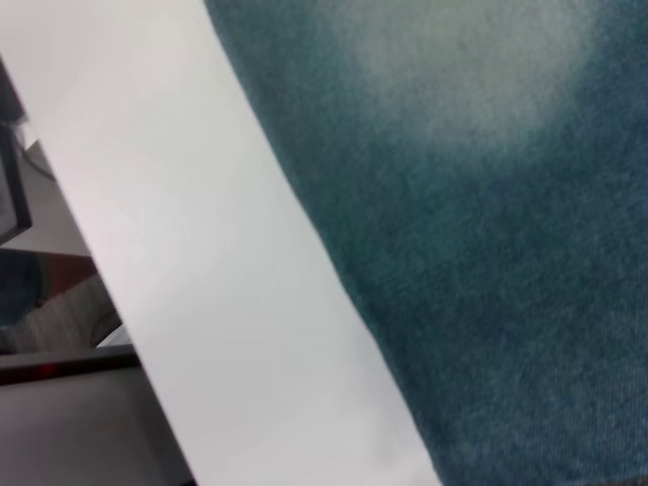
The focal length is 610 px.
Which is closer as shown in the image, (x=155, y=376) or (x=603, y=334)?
(x=603, y=334)

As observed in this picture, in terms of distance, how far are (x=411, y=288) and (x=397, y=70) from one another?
77 mm

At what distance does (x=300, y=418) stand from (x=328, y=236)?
0.221 ft

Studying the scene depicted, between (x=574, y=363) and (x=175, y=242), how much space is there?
0.515ft

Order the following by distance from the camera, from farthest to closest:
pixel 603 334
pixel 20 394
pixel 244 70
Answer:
pixel 20 394 → pixel 244 70 → pixel 603 334

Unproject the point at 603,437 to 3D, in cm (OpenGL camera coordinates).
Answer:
(8.1, -5.7, -18.3)

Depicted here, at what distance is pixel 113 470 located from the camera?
498mm

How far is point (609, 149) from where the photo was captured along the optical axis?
188 mm

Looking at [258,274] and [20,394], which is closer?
[258,274]

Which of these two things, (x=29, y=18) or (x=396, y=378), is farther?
(x=29, y=18)

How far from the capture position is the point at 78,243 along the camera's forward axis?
70.6 centimetres

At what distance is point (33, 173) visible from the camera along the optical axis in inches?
22.56

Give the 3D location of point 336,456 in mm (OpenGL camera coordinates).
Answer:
(2, -75, -218)

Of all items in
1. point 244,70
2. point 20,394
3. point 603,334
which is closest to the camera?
point 603,334

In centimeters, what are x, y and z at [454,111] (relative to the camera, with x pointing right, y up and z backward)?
(4.2, 4.5, -20.7)

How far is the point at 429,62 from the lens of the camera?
0.695 ft

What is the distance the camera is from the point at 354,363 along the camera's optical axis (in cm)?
21.8

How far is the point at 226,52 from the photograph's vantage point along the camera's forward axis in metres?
0.245

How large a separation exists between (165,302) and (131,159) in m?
0.065

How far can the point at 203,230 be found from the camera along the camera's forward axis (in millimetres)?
248

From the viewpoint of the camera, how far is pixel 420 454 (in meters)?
0.206

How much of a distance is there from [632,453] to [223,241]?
15.8 centimetres

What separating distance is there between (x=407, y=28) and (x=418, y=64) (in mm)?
14
